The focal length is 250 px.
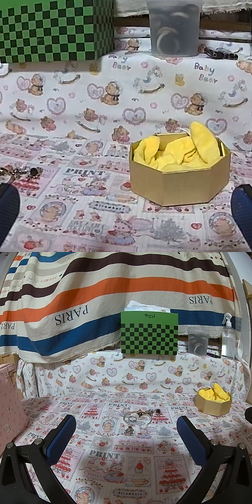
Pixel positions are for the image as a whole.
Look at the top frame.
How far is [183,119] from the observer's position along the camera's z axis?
38.9 cm

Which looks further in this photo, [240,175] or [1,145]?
[1,145]

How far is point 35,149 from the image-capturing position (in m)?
0.388

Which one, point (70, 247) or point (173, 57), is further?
point (173, 57)

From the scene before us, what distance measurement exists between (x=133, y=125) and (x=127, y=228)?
20.2 cm

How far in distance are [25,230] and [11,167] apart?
0.139 m

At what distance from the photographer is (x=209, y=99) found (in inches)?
14.36

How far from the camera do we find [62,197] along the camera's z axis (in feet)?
0.906

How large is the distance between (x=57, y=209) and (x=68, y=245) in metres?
0.056

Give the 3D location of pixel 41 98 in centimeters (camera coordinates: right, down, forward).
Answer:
(-14.6, -4.6, 41.3)

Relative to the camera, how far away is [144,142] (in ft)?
1.088

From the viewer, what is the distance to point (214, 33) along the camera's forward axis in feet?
1.422

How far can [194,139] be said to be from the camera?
1.060 feet

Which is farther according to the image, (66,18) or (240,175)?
(66,18)

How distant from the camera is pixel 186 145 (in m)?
0.340

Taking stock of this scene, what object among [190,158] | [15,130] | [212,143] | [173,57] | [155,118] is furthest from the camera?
[15,130]

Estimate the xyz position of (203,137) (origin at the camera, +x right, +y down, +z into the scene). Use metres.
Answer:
(0.101, 0.016, 0.315)

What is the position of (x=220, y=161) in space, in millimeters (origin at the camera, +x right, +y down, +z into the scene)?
(102, 39, 255)

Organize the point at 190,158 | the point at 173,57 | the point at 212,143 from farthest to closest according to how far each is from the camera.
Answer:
the point at 173,57
the point at 190,158
the point at 212,143

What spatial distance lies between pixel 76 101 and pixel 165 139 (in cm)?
15.7

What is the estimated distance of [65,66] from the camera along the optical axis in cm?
38.7

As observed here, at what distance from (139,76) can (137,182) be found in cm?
17.0

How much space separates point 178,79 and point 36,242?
0.951ft
